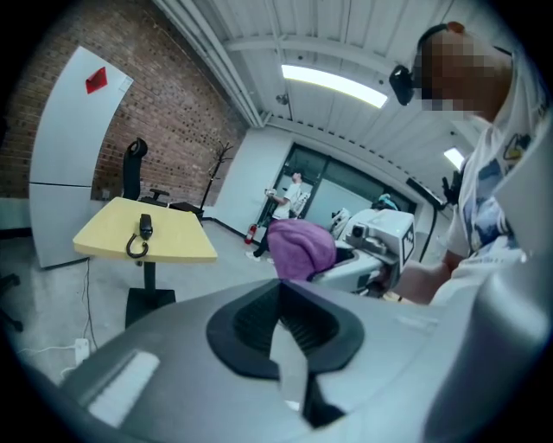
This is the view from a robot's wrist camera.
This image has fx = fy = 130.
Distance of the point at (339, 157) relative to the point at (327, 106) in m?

It's about 1.18 m.

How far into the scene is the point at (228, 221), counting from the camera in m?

Looks like 2.98 m.

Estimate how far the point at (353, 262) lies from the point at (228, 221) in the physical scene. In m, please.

Approximately 3.10 m.

